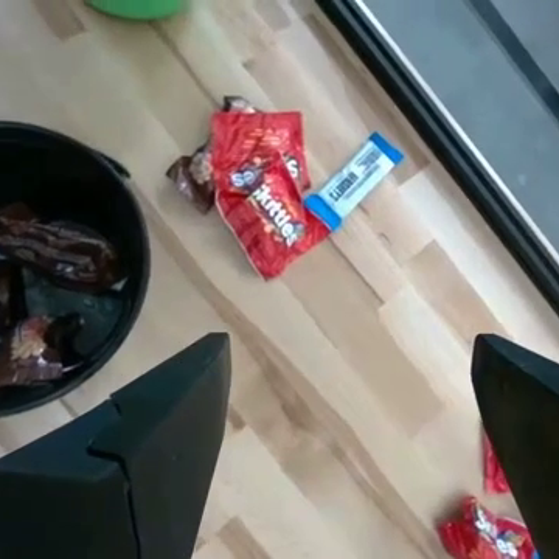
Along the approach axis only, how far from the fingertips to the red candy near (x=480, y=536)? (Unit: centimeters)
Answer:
18.8 cm
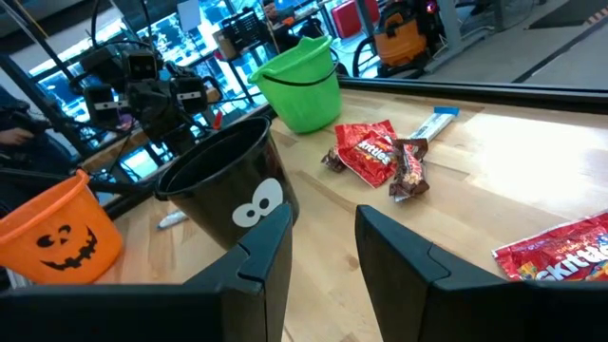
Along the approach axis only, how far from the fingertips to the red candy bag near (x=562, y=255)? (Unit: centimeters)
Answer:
6.5 cm
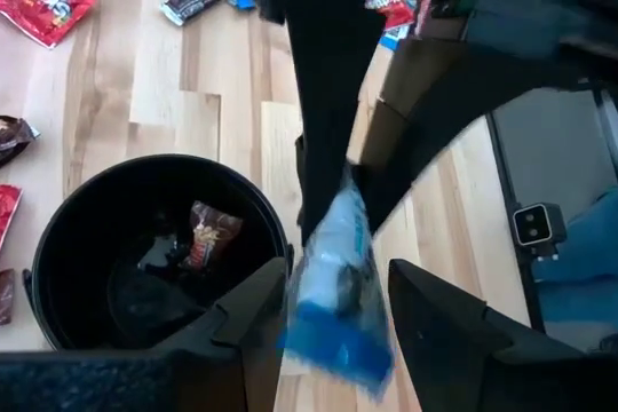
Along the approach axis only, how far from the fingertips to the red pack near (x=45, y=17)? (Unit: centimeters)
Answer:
30.0 cm
